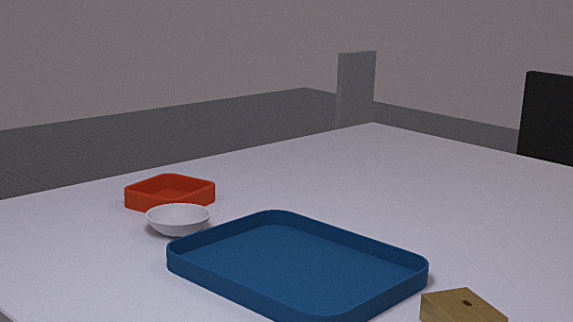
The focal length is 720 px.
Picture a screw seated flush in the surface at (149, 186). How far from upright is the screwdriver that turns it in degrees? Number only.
89
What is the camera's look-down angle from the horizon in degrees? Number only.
16
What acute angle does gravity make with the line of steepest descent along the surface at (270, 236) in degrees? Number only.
90
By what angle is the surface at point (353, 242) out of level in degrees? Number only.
90
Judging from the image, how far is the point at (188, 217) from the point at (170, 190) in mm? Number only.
132
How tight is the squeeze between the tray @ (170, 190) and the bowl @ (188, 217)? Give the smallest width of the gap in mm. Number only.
7
